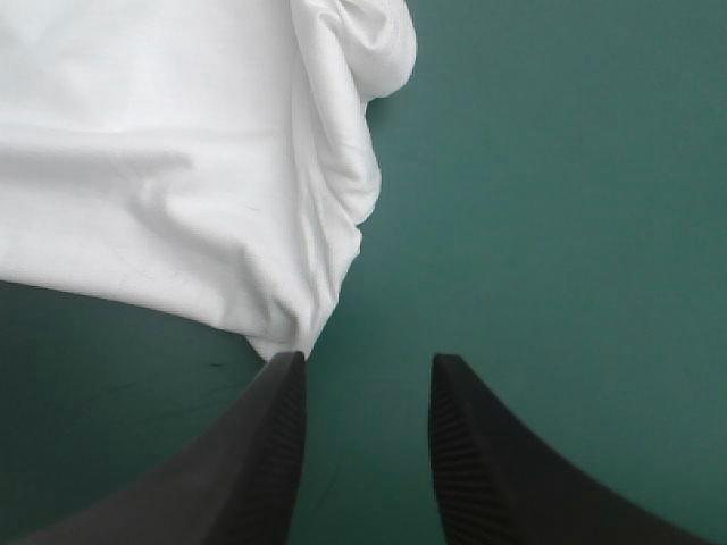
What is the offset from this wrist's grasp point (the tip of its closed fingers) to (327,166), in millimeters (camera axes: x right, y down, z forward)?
(-17, -69, 138)

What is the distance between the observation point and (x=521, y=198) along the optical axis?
291 mm

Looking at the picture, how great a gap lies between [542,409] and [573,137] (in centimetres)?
14.2

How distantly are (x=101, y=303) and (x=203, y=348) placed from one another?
51 mm

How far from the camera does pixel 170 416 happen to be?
26.3 cm

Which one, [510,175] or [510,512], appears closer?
[510,512]

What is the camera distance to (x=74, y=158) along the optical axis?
10.14 inches

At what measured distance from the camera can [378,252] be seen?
0.280 m

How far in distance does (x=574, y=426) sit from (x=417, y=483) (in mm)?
85

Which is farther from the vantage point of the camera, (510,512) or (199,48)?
(199,48)

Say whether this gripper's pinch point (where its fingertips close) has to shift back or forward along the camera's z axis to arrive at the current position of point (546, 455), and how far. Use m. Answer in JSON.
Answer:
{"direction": "back", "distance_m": 0.041}

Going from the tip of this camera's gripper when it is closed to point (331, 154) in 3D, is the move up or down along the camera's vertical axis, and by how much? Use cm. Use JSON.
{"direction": "up", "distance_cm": 7.4}

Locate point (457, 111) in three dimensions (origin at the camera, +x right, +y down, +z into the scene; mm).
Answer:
(49, -69, 289)

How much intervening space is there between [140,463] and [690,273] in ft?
0.959

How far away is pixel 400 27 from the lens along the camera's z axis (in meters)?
0.270

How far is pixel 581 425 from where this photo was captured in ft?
0.948

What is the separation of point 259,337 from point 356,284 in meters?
0.053

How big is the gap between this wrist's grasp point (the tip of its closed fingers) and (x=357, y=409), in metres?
0.160

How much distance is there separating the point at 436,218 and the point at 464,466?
0.201m

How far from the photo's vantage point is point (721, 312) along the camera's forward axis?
0.303 meters

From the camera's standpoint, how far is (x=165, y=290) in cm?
26.1

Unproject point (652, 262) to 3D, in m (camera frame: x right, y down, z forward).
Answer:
(0.153, 0.009, 0.299)

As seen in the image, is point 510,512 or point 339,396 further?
point 339,396

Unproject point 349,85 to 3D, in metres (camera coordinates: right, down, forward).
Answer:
(-0.006, -0.072, 0.253)

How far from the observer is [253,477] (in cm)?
7.4
